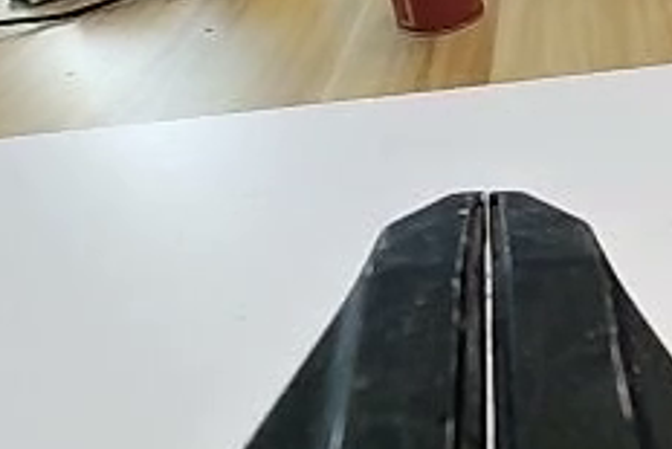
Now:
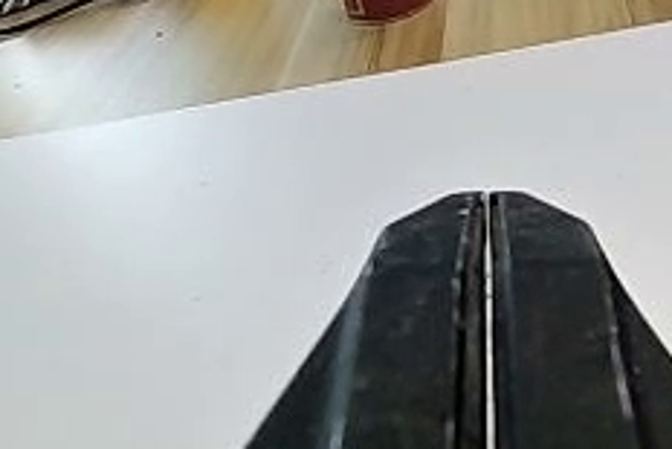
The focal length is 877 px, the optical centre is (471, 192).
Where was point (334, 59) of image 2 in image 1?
[382, 69]
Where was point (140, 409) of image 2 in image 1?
[180, 427]
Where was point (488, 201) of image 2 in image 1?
on the gripper
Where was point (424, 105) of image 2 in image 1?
[472, 128]
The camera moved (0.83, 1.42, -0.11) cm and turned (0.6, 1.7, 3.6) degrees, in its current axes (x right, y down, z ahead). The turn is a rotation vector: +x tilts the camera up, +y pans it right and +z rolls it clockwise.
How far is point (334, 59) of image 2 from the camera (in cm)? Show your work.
Match in image 1: (382, 69)
Lens distortion: small
Without the rotation = (382, 69) rotated by (-0.6, -1.7, -3.6) degrees = (348, 85)
Disparity in y = 85 - 59 = 26 px
Pixels from centre = 85 - 192 = -107 px
Depth = (focal length × move down - pixels from centre × move ahead) / disparity = (877 × 1.42 - (-107) × (-0.11)) / 26 = (1245.34 - 11.77) / 26 = 1233.57 / 26 = 47.4 cm
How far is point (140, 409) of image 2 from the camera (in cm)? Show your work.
Match in image 1: (180, 427)
Lens distortion: small
Without the rotation = (180, 427) rotated by (-0.6, -1.7, -3.6) degrees = (166, 458)
Disparity in y = 458 - 409 = 49 px
Pixels from centre = 458 - 192 = 266 px
Depth = (focal length × move down - pixels from centre × move ahead) / disparity = (877 × 1.42 - 266 × (-0.11)) / 49 = (1245.34 - (-29.26)) / 49 = 1274.6 / 49 = 26.0 cm
